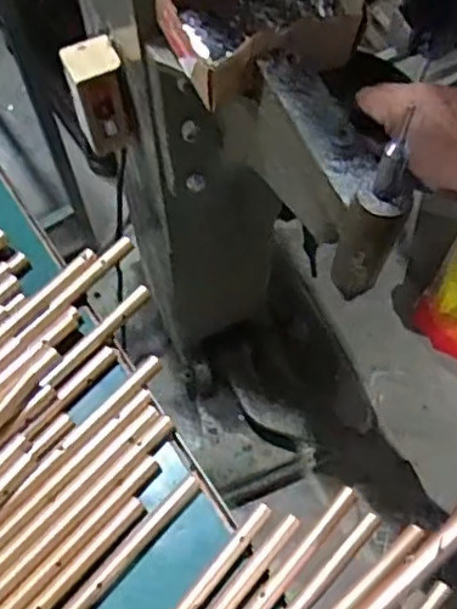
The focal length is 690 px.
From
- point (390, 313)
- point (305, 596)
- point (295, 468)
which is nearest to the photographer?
point (305, 596)

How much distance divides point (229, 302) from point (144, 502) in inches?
26.09

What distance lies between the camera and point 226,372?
1.235 m

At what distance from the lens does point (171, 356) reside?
4.249ft

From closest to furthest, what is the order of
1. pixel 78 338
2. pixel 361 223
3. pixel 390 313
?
pixel 361 223, pixel 78 338, pixel 390 313

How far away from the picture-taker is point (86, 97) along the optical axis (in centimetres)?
71.0

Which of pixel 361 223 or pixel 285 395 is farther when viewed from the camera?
pixel 285 395

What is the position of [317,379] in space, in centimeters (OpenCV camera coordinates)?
(17.4, 15.1, 132.3)

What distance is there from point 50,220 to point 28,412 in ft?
2.877

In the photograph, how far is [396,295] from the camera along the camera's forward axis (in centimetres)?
149.7

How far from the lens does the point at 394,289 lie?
1498mm

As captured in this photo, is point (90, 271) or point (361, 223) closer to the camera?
point (361, 223)

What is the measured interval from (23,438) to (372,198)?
353 mm

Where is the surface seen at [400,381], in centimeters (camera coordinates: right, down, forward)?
(35.4, 16.2, 139.6)

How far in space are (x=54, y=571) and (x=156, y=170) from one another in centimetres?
43.7

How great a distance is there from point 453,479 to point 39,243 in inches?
37.88

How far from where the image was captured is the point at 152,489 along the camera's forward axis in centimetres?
58.8

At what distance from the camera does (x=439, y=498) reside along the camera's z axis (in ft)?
4.271

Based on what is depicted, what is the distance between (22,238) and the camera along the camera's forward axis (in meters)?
0.705

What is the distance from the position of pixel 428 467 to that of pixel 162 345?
570 mm

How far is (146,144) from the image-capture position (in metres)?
0.758

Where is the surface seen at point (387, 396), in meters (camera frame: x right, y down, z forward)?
(0.322, 0.191, 1.372)
